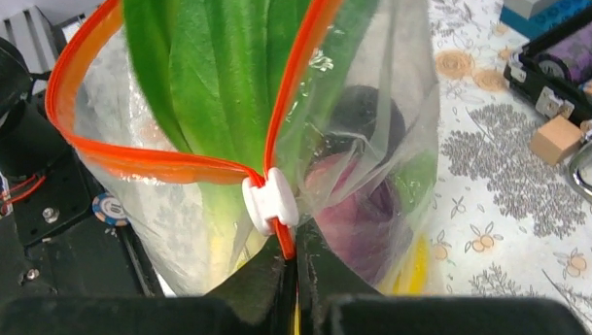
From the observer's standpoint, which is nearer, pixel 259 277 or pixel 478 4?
pixel 259 277

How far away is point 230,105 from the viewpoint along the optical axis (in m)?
0.148

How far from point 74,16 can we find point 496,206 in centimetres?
65.1

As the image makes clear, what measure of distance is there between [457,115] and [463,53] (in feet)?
0.261

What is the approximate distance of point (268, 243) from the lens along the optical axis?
11.4cm

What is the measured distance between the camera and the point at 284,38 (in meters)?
0.148

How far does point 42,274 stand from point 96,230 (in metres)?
0.055

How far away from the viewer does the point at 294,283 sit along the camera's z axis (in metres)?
0.086

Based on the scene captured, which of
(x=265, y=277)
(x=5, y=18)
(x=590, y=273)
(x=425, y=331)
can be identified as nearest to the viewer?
(x=425, y=331)

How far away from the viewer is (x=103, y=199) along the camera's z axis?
15.31 inches

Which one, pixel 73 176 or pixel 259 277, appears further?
pixel 73 176

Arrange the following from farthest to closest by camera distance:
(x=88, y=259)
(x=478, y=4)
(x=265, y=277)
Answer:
(x=478, y=4) > (x=88, y=259) > (x=265, y=277)

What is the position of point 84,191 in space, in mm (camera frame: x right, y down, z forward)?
(-198, 23, 393)

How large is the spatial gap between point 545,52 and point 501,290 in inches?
7.82

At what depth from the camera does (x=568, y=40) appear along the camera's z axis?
1.130ft

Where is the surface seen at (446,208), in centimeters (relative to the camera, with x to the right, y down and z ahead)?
(11.9, 3.2, 33.0)

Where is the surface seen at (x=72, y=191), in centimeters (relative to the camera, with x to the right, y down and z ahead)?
(-21.0, 2.3, 39.6)

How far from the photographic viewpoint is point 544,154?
33.2 centimetres

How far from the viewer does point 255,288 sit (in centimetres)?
8.2

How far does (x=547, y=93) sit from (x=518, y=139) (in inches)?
1.68

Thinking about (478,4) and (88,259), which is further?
(478,4)

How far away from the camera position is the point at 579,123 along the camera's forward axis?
0.322m

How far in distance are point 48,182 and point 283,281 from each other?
1.306 ft
